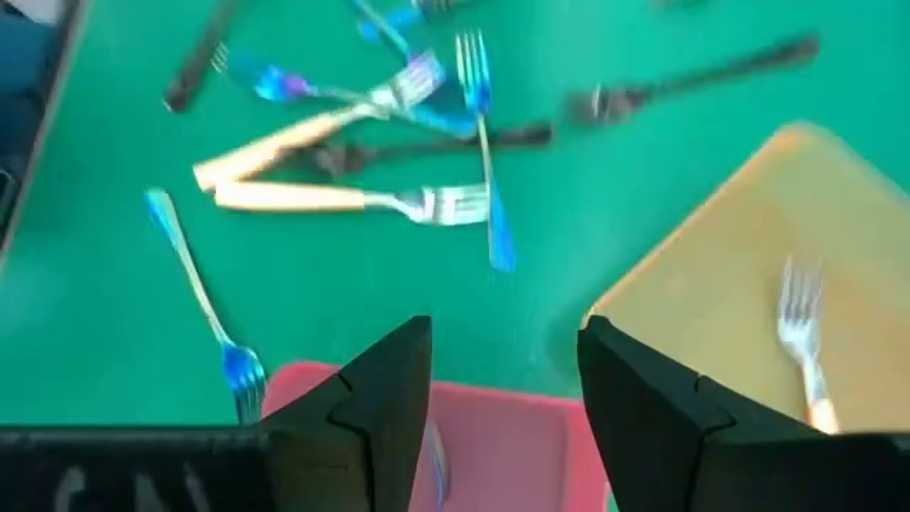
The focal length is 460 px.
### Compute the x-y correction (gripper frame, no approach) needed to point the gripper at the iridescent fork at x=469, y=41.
left: 5 millimeters, up: 89 millimeters

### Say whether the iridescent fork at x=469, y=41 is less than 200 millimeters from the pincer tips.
nope

